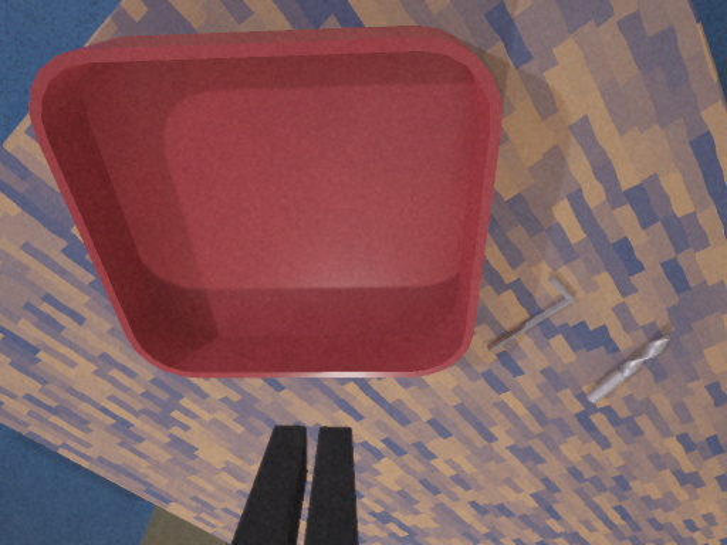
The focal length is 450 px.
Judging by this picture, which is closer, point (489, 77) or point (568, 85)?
point (489, 77)

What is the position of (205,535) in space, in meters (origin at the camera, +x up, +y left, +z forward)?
(-0.815, 0.490, 1.404)

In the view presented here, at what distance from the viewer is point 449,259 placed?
0.35m

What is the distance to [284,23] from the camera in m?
0.27

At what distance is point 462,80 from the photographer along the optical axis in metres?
0.28

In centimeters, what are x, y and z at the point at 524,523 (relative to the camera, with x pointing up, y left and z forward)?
(-32.4, -20.8, 58.6)

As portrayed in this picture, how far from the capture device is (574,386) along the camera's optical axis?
1.434 feet

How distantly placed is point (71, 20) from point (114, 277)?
758mm

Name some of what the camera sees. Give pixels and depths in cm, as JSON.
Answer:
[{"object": "tray", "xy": [280, 195], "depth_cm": 32.6}, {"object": "hex key", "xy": [538, 317], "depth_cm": 38.3}]

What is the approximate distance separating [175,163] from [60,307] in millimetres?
190

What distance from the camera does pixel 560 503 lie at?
0.56m

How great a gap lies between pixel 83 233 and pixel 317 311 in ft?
0.59

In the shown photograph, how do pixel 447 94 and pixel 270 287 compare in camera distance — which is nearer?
pixel 447 94

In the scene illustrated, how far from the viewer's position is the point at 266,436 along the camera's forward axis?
1.626 ft

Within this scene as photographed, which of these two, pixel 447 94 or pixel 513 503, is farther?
pixel 513 503

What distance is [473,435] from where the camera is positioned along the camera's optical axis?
484 millimetres

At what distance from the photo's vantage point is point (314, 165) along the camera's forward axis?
313 mm

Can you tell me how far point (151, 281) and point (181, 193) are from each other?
0.09 metres
